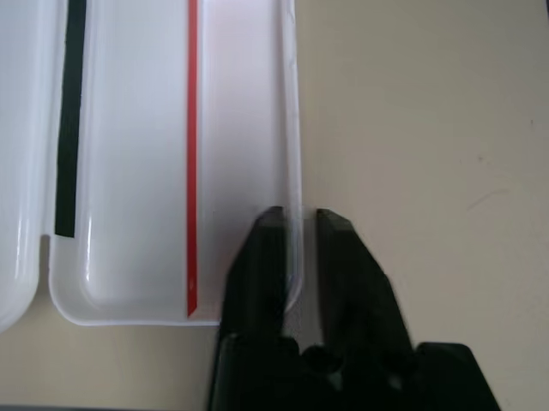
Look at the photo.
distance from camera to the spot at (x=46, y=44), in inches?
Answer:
5.2
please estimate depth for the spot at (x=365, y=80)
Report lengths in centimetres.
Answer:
13.2
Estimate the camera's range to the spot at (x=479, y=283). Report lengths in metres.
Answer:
0.117
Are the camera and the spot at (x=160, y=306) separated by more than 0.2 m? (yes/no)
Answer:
no
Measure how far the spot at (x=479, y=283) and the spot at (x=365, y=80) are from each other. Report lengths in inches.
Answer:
3.4
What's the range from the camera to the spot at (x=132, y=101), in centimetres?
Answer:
13.5
